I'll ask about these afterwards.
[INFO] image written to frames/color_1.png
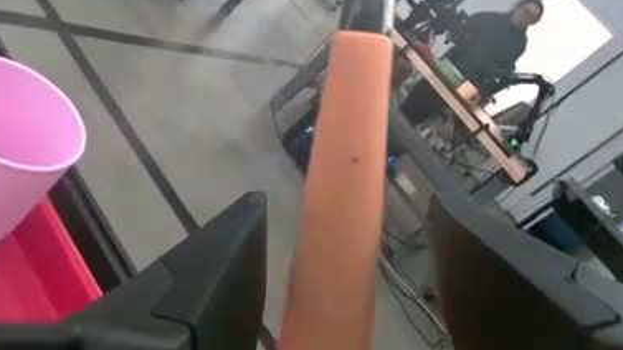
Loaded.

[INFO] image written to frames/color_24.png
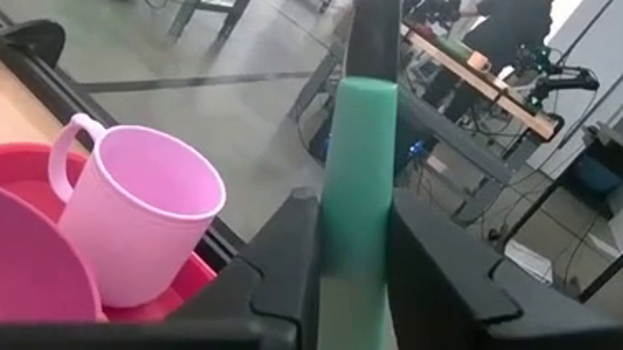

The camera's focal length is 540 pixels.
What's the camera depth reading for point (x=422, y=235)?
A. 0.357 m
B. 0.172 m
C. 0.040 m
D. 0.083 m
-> D
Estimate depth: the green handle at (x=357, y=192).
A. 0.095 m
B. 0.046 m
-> A
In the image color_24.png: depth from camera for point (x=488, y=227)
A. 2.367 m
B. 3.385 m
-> B
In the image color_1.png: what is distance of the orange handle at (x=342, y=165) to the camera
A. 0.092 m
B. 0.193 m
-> A
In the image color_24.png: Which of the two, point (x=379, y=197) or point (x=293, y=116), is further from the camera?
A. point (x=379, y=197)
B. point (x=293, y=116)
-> B
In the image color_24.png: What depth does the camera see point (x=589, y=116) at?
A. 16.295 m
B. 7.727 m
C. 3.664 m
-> C
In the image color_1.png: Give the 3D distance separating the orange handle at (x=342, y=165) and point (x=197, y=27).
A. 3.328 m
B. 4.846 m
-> A
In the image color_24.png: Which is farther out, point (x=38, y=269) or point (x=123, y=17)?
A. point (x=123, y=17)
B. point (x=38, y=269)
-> A
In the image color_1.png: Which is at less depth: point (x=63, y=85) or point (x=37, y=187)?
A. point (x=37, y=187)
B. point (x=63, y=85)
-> A
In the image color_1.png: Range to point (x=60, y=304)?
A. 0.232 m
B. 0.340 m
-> B
